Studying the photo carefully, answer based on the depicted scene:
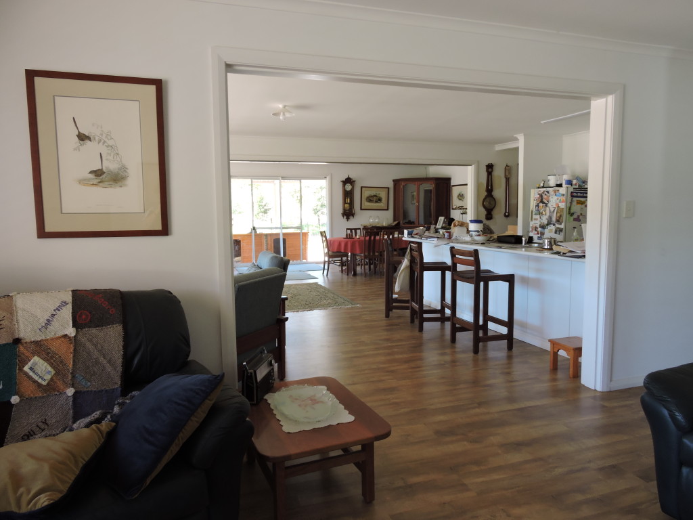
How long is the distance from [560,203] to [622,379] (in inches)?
139

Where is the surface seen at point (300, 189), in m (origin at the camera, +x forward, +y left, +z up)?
(10.68, 1.04, 1.59)

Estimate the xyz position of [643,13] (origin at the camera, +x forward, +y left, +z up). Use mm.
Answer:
(2686, -1677, 1390)

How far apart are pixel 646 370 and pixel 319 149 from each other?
5.12 m

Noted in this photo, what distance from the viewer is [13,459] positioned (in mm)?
1461

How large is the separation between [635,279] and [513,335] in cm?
146

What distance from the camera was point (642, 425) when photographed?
2830mm

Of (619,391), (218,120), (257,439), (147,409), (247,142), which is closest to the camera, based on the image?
(147,409)

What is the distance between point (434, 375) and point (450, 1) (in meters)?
2.56

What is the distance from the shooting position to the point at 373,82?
271 centimetres

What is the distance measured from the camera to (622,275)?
3297 millimetres

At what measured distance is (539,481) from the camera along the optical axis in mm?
2262

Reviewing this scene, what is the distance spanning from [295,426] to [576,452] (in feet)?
5.07

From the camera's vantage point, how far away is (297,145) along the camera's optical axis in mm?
7062

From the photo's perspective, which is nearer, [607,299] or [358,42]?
[358,42]

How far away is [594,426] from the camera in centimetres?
282

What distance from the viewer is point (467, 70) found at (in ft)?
9.25

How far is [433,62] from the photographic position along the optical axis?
108 inches

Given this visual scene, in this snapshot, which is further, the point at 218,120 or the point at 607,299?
the point at 607,299

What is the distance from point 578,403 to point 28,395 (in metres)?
3.09

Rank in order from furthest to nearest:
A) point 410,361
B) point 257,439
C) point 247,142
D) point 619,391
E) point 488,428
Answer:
point 247,142 → point 410,361 → point 619,391 → point 488,428 → point 257,439

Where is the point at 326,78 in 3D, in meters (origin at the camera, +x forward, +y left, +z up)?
(2.67, 0.11, 1.02)
